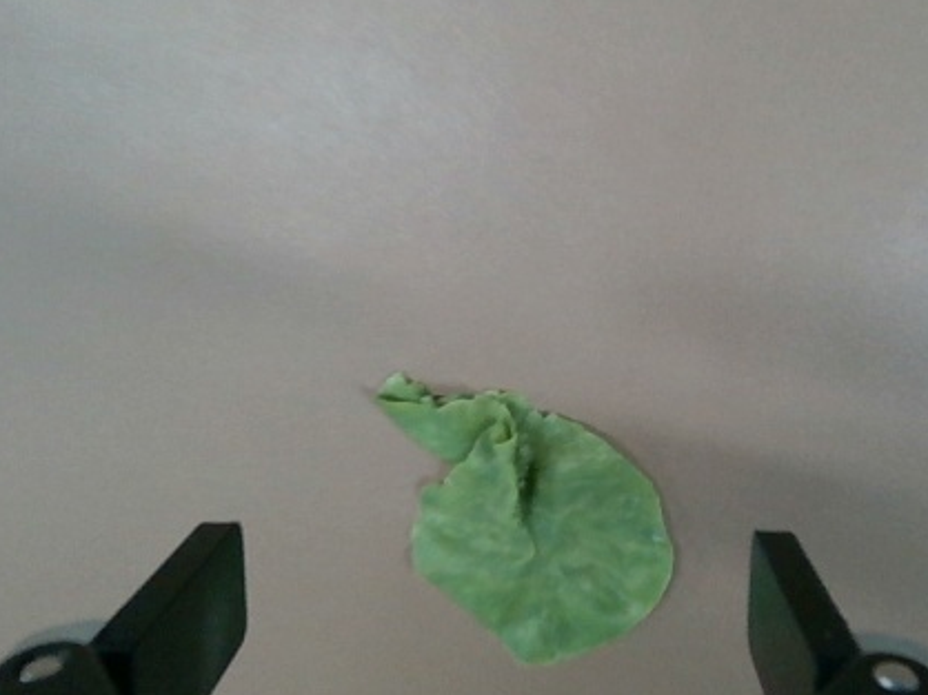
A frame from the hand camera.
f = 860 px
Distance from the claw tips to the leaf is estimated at 21.9 centimeters.
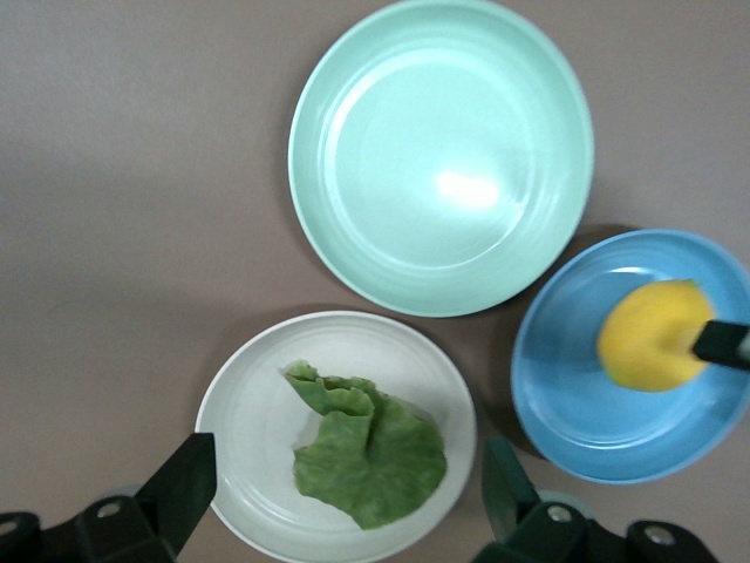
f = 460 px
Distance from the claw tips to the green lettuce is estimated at 17.7 centimeters.
